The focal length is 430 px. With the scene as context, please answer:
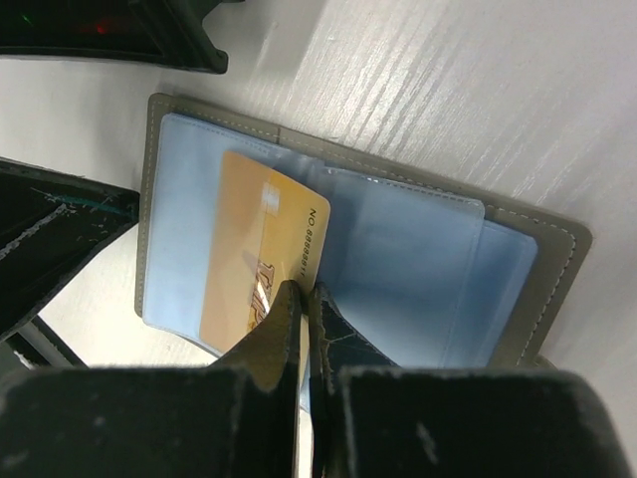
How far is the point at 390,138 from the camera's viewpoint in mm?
136

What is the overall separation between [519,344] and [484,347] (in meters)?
0.010

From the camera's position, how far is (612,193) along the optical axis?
11.3cm

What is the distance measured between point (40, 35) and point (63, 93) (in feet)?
0.203

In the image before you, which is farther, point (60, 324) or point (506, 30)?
point (60, 324)

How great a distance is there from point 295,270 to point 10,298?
96 millimetres

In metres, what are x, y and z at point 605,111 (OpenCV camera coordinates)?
(0.073, -0.032, 0.109)

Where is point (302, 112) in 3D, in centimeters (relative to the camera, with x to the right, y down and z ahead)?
(-0.6, -4.3, 14.7)

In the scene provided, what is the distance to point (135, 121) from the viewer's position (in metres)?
0.183

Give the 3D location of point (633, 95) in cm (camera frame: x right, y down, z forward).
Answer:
(7.7, -3.5, 10.6)

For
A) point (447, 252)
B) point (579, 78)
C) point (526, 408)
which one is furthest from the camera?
point (447, 252)

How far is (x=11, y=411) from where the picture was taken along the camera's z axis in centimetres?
3.2

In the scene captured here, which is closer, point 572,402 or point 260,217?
point 572,402

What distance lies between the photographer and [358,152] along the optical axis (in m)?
0.141

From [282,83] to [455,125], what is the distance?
0.060 meters

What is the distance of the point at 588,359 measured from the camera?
0.124 meters

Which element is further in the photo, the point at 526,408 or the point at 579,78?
the point at 579,78

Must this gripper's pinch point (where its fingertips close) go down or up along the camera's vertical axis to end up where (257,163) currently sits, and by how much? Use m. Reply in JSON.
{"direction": "up", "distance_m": 0.044}

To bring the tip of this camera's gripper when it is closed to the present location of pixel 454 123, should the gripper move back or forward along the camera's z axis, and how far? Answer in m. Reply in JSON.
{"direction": "back", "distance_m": 0.023}

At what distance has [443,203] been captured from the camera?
5.22 inches

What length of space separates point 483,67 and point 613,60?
30mm

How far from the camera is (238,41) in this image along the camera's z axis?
152 mm

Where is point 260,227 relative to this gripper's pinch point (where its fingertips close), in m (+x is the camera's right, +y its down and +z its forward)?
(-0.017, -0.021, 0.007)

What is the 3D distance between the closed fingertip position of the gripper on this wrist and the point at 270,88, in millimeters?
71

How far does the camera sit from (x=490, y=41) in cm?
11.7

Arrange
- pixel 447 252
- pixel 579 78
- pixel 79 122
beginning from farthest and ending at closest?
pixel 79 122 → pixel 447 252 → pixel 579 78

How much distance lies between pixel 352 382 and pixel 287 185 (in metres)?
0.118
